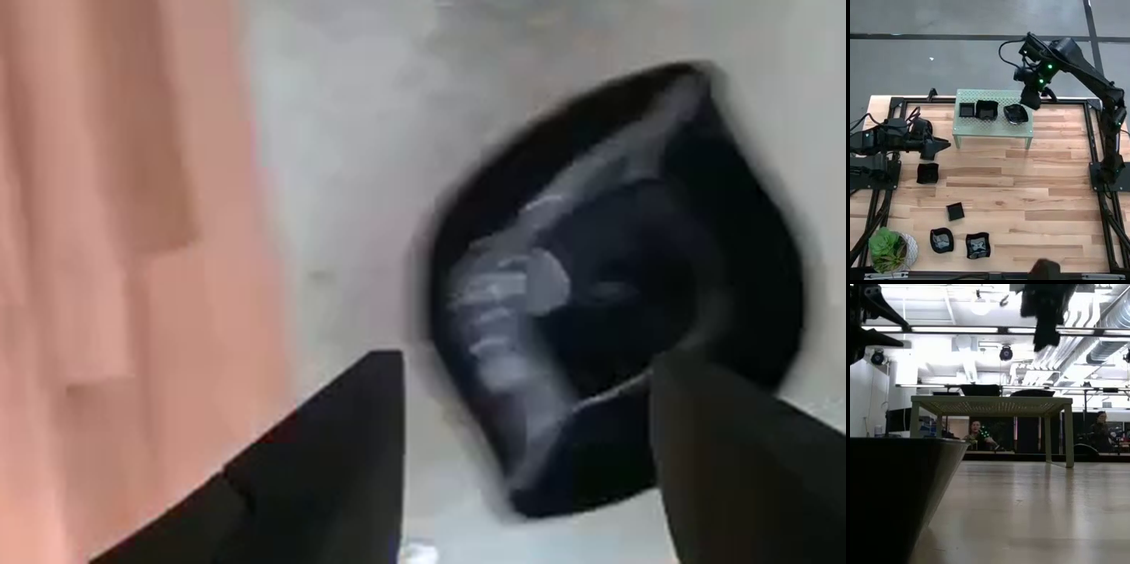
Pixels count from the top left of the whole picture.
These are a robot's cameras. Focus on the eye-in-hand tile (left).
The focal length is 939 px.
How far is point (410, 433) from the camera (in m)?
0.245
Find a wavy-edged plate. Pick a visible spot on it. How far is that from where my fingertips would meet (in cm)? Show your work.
Where the fingertips would meet: at (544, 386), depth ≈ 10.9 cm
Wavy-edged plate: at (622, 283), depth ≈ 22.6 cm
Ahead = object depth - fingertip depth = 22.6 - 10.9 = 11.7 cm
Right of the fingertips ≈ 3.0 cm
Down from the fingertips ≈ -0.5 cm
Total distance = √(ahead² + right² + down²) = √(11.7² + 3.0² + (-0.5)²) = 12.1 cm
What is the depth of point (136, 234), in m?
0.412
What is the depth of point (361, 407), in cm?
8.7
